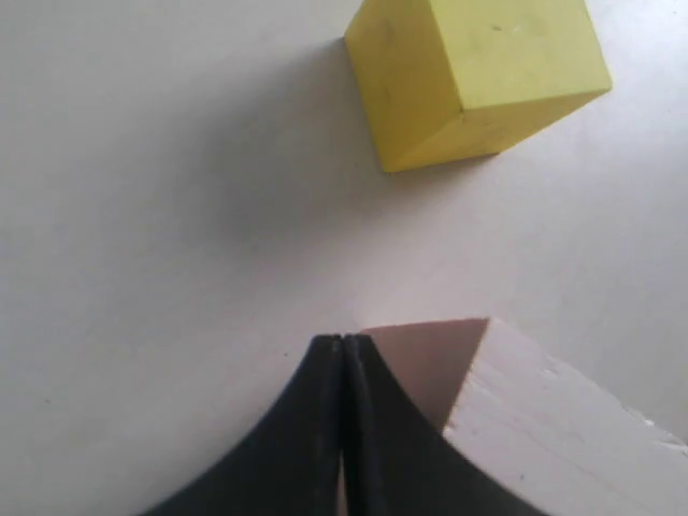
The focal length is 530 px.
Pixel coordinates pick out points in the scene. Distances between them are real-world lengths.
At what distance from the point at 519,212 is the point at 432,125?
0.253ft

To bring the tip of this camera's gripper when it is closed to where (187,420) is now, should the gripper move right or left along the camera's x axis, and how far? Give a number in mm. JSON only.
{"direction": "left", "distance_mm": 49}

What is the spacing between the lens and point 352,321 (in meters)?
0.187

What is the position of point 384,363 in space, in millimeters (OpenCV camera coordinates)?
(8, 25, 102)

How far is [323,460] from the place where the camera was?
7.0 cm

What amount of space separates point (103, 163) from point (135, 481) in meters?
0.097

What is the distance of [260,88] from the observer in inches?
7.70

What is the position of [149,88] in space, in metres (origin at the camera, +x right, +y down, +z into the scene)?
(-0.066, -0.050, 0.182)

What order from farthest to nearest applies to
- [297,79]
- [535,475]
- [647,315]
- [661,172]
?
1. [661,172]
2. [647,315]
3. [297,79]
4. [535,475]

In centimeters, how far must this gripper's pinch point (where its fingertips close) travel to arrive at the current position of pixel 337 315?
6.6

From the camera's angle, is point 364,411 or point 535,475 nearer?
point 364,411

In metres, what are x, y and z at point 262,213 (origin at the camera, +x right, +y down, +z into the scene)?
(-0.028, -0.007, 0.185)

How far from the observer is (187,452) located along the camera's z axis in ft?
0.529

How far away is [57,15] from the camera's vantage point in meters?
0.177

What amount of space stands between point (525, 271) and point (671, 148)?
111 millimetres

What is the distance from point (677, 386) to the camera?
229 mm

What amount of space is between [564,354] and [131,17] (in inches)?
8.11

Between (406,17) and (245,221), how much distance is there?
8.5 centimetres

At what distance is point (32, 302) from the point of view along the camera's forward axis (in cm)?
15.7

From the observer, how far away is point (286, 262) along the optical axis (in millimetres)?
184

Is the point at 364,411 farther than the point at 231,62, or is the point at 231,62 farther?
the point at 231,62

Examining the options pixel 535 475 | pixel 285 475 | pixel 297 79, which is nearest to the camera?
pixel 285 475

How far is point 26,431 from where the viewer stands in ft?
0.490

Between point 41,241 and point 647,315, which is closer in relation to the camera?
point 41,241

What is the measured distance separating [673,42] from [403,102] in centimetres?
19.0

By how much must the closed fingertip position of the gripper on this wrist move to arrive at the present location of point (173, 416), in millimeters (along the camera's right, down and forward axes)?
(-53, 24, 43)

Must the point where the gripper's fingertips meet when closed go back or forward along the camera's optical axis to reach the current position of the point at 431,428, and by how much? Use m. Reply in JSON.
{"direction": "back", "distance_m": 0.039}
